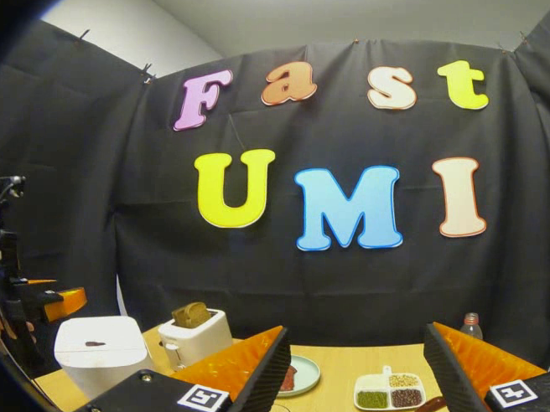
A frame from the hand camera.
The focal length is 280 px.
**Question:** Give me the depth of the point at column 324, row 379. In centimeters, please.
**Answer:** I'd estimate 54 cm.

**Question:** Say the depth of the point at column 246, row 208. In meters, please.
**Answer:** About 0.97 m.

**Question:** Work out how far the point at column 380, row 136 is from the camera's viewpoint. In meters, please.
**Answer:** Roughly 0.87 m.

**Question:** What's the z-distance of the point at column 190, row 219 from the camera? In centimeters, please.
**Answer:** Its depth is about 103 cm.

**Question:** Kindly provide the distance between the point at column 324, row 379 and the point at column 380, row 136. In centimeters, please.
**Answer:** They're about 88 cm apart.

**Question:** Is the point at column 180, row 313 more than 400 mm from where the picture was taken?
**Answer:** yes

